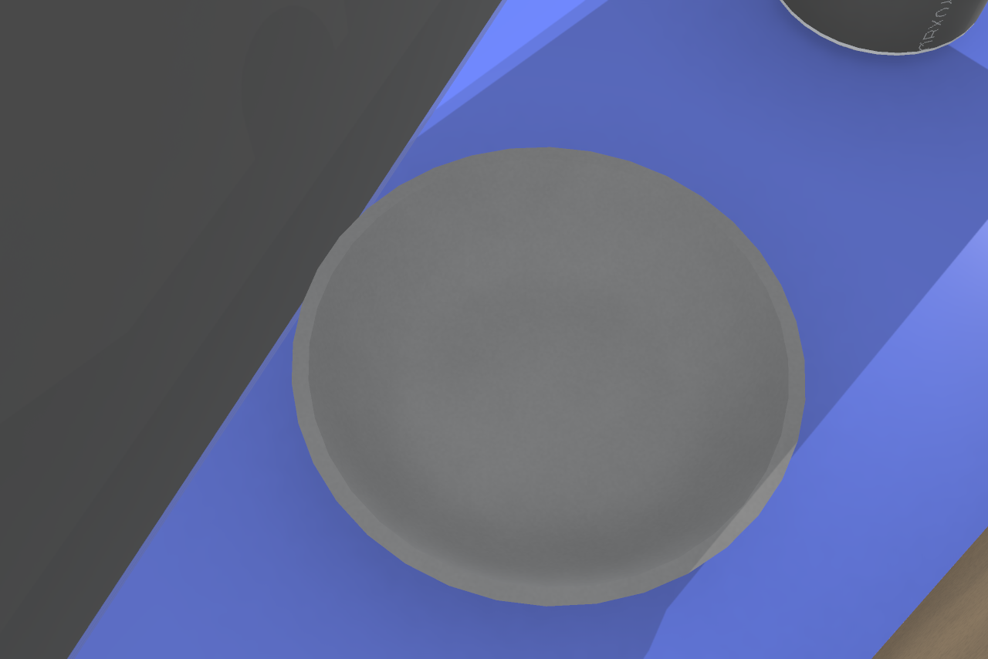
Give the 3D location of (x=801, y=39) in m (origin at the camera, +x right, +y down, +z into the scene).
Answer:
(0.074, -0.070, 0.269)

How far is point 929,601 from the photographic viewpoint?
192 millimetres

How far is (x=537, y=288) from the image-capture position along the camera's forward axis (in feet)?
0.75

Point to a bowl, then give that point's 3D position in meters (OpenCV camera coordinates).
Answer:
(548, 376), at (0.011, 0.009, 0.220)

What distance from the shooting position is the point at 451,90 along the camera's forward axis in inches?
10.22

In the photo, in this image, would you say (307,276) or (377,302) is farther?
(307,276)

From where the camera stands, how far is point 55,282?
0.47m

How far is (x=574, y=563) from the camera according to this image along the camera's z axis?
194mm

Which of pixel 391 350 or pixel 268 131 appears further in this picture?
pixel 268 131

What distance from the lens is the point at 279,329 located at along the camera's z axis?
0.71 metres

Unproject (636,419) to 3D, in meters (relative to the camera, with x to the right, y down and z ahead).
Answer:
(0.028, 0.017, 0.216)

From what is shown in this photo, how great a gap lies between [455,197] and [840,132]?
9.4 centimetres

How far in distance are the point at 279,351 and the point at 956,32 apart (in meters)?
0.17

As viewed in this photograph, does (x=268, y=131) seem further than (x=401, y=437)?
Yes

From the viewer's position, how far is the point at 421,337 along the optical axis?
0.22 meters

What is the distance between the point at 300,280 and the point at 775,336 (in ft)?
1.77

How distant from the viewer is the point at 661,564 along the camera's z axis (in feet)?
0.61

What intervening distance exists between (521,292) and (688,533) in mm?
63
